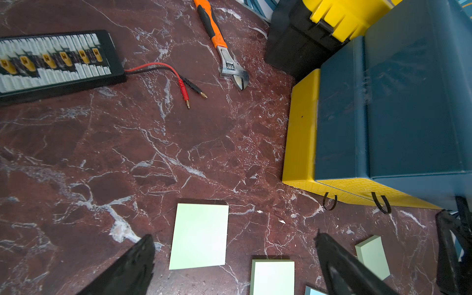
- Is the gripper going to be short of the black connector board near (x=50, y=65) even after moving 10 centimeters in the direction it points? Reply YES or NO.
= YES
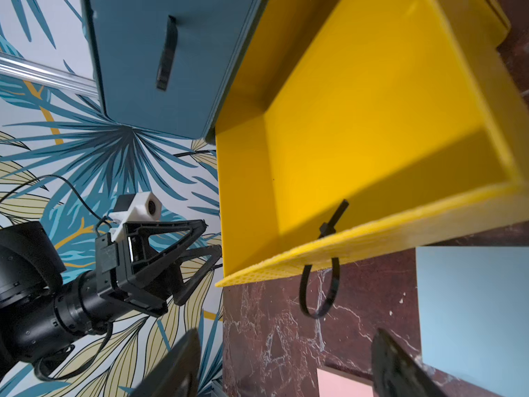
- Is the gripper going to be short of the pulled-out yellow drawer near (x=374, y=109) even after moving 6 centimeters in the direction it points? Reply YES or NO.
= YES
